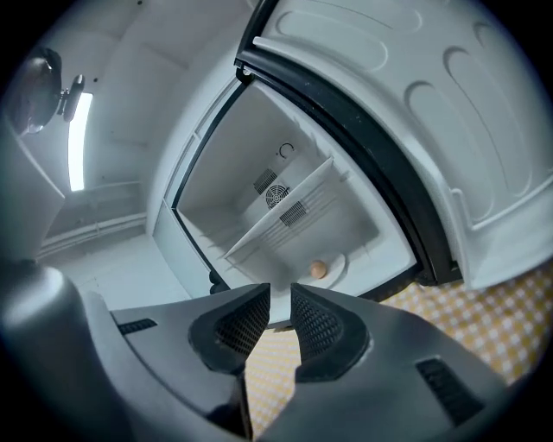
Q1. Which is further into the scene, the spot at (282, 126) or the spot at (179, 278)?
A1. The spot at (179, 278)

Q2. What's the range from the camera to the spot at (314, 178)?
A2. 23.8 centimeters

Q3. Camera-to-spot at (366, 236) range?
A3. 31.3 centimeters

Q4. Looking at this photo, is the spot at (339, 230) farther from the camera than the spot at (298, 292)? Answer yes or no.
A4. Yes

Q5. The spot at (314, 178) is how far from the spot at (298, 292)?
A5. 20.8 centimeters

